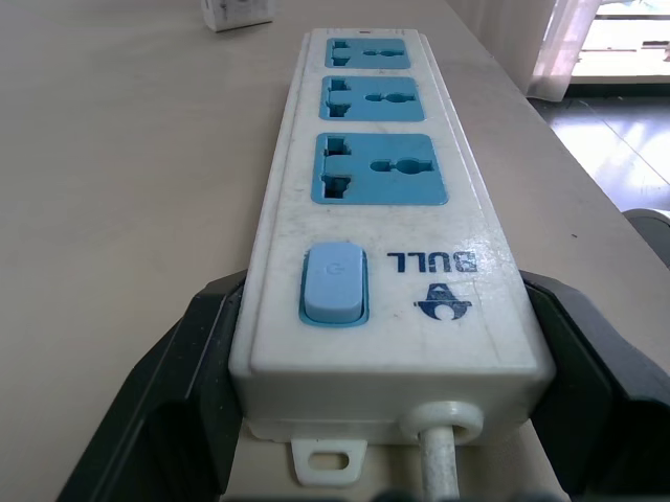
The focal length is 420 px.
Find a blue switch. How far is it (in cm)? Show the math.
Position in the image: (333, 281)
Opposite edges: (302, 284), (367, 284)
Span in the image = 367 - 302 = 65 px
Real span: about 1.3 cm
Distance = focal length * real span / span in the image = 420 * 1.3 / 65 = 8.4 cm
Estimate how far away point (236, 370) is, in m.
0.071
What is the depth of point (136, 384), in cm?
6.3
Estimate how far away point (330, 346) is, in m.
0.072
